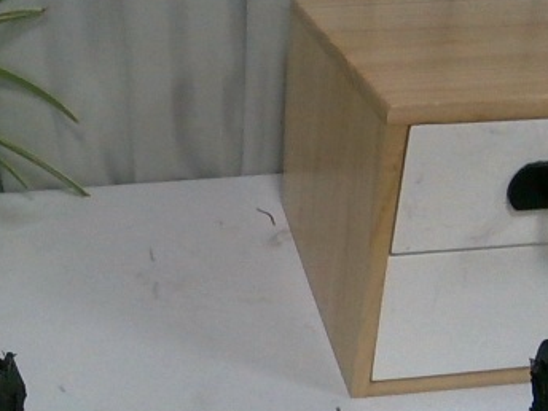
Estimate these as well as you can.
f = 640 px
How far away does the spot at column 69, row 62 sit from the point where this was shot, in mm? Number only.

566

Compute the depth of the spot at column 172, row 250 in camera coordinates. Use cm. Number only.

55.8

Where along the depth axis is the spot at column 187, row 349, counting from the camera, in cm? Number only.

45.2

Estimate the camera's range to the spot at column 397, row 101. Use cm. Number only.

32.8

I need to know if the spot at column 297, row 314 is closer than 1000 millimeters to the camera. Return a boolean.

True

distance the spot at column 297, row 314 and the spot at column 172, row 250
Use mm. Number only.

132

